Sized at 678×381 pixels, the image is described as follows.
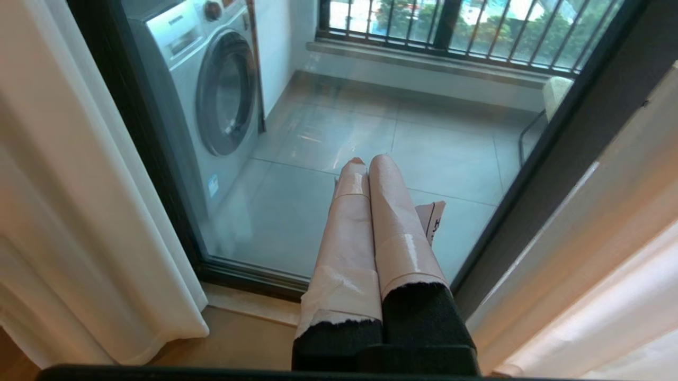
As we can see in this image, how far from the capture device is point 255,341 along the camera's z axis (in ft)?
3.845

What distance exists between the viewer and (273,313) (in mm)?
1237

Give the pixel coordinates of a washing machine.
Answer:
(211, 90)

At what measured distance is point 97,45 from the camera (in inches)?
24.95

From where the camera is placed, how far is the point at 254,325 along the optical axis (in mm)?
1205

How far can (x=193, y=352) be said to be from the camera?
3.696 feet

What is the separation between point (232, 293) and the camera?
1273mm
